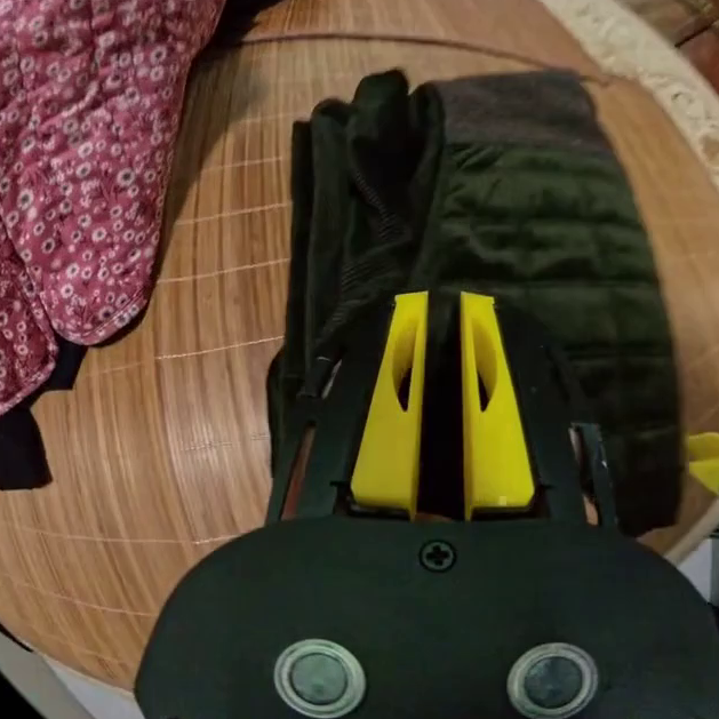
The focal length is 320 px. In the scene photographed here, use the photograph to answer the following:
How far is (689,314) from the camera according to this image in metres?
0.279

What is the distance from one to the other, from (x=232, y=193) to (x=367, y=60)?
276 millimetres

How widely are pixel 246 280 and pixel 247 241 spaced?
38mm

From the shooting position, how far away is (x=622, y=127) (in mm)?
336

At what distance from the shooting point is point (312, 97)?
0.307 m

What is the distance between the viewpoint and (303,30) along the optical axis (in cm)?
32.2

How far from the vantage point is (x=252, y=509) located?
0.242 metres

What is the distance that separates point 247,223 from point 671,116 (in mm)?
946

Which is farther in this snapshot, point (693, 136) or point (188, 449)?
point (693, 136)

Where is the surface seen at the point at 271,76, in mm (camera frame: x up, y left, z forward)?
(351, 139, 311)

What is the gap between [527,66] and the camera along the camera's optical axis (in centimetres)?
34.0

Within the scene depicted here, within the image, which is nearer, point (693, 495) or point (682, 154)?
point (693, 495)

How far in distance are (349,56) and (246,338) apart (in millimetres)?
400

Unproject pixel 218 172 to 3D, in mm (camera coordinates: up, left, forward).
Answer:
(183, 157, 288)

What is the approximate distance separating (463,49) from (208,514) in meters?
0.672

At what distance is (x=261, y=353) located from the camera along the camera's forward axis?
10.34 inches

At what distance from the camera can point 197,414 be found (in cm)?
25.3

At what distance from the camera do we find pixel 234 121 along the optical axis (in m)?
0.299

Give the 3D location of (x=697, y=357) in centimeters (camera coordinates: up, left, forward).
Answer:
(-1.9, -43.9, 26.9)

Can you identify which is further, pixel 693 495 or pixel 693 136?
pixel 693 136

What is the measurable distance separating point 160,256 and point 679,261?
0.653m
